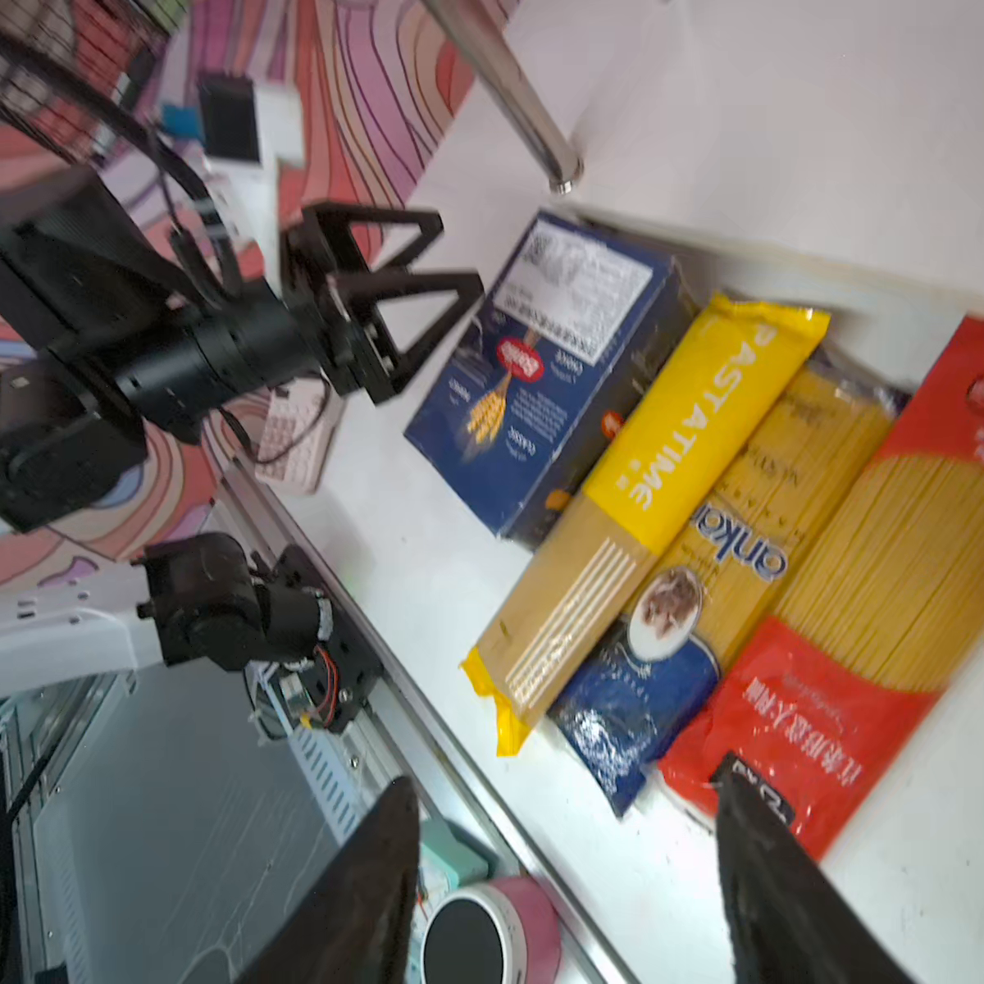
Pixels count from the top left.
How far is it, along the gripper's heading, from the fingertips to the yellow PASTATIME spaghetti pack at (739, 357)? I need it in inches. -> Approx. 11.0 inches.
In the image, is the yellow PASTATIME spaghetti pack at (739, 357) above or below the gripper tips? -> Above.
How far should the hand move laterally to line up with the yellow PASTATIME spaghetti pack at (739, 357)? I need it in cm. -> 10.6 centimeters to the right.
